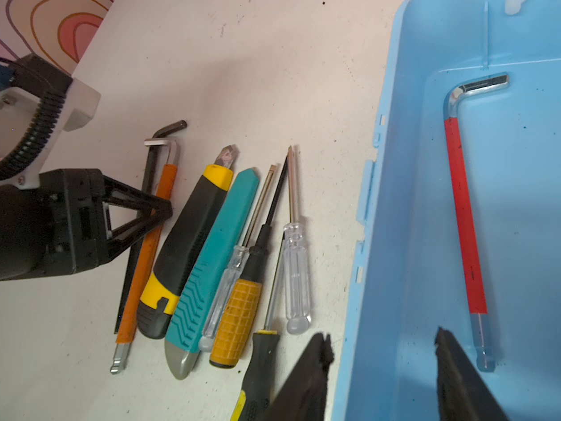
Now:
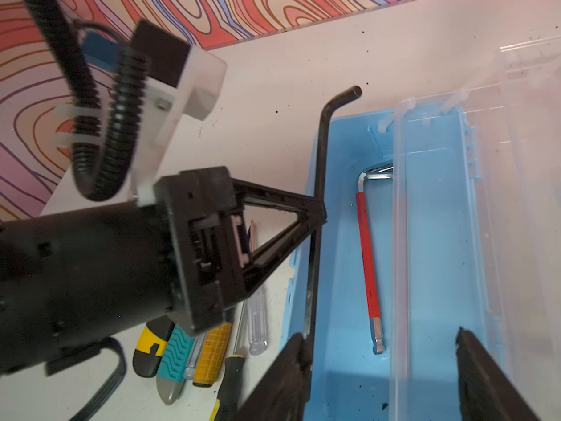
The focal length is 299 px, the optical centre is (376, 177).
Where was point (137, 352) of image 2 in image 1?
[141, 305]
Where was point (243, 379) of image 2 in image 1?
[276, 364]
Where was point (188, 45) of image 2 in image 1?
moved
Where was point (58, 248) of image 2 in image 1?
moved
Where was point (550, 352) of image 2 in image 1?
out of view
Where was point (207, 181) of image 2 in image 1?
moved
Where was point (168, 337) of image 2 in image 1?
[179, 291]
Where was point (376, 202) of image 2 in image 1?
[476, 134]
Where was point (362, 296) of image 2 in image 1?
[456, 275]
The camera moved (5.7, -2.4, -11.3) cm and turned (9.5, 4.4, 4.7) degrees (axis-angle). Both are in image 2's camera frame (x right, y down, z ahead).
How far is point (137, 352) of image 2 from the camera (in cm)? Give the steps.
Match in image 1: (141, 305)
Lens distortion: small, but non-square pixels can throw off triangulation
Estimated depth ≈ 32.6 cm
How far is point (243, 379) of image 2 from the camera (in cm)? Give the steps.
Match in image 1: (276, 364)
Lens distortion: small, but non-square pixels can throw off triangulation
Estimated depth ≈ 29.8 cm
